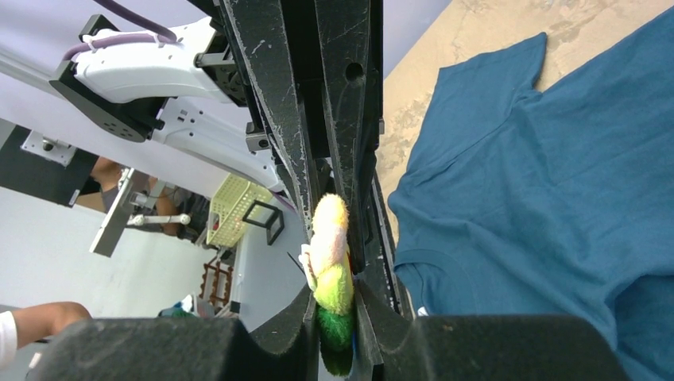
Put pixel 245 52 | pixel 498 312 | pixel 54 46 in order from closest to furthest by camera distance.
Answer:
pixel 245 52
pixel 498 312
pixel 54 46

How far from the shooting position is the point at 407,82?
658 millimetres

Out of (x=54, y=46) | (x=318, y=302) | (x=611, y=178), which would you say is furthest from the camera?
(x=54, y=46)

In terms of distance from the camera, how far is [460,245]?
40.5cm

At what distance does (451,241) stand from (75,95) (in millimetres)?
452

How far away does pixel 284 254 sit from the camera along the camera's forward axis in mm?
795

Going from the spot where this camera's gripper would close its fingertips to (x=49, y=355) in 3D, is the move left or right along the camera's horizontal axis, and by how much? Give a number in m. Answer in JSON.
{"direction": "left", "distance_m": 0.025}

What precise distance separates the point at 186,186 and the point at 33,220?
182.6 cm

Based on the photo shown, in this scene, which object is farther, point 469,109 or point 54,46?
point 54,46

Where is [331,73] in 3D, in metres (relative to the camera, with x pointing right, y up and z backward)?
(-0.004, 0.048, -0.137)

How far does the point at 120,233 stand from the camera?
1289 mm

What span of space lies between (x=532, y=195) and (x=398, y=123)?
0.33m

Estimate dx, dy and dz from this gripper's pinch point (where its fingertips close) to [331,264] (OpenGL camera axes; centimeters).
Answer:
(-0.1, 1.5, 4.0)

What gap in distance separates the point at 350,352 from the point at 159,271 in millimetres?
2834

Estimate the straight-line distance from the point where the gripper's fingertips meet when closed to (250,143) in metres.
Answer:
0.10

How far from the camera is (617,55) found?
33.3 centimetres

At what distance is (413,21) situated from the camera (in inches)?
26.82

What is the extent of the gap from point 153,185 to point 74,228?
157.8 centimetres

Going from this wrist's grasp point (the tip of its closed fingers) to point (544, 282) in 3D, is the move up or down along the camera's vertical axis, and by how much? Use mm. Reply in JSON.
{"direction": "down", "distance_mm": 37}

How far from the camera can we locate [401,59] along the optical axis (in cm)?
74.1

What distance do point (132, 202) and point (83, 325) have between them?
145.1 cm

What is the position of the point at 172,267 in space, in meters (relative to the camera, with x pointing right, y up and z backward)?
(-1.290, -0.547, -2.599)

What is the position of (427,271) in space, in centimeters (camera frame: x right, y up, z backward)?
(10.5, -9.5, -43.2)

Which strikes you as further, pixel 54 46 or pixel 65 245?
pixel 65 245

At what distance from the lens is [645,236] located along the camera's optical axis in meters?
0.26

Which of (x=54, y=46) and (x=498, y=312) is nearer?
(x=498, y=312)

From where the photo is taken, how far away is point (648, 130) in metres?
0.29
